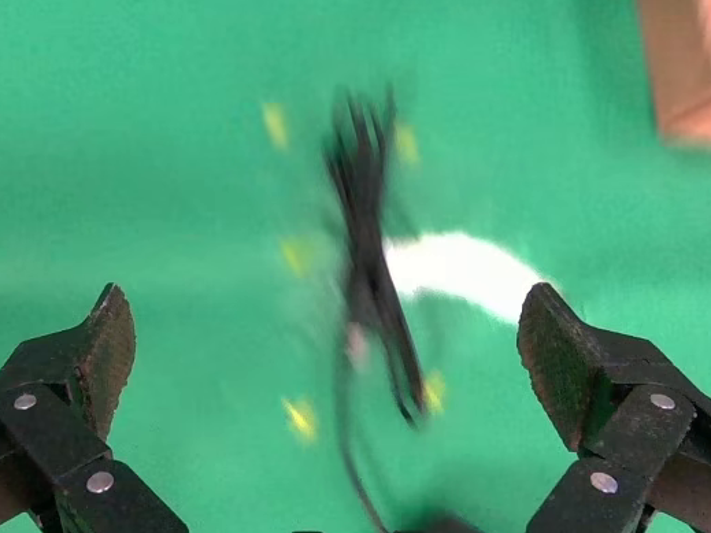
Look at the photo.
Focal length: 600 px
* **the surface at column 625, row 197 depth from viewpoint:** 32.7 centimetres
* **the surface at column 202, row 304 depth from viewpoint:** 25.3 centimetres
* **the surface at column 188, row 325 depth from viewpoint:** 24.9 centimetres
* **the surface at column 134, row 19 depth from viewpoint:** 27.4 centimetres
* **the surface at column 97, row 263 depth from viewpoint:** 24.4 centimetres
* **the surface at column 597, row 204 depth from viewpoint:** 32.1 centimetres
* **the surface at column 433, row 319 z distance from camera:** 28.1 centimetres
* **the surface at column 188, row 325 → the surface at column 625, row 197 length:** 23.2 centimetres
